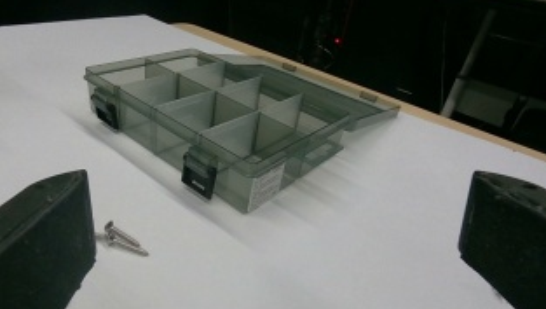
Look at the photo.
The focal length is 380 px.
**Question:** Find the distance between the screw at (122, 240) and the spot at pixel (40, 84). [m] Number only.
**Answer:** 0.246

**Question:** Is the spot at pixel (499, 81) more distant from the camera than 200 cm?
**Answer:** Nope.

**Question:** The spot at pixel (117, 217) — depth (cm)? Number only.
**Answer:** 23.0

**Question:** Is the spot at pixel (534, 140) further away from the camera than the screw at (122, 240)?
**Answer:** Yep.

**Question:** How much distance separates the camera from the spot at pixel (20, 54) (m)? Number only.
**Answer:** 0.426

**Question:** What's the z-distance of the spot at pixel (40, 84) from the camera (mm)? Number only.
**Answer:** 368

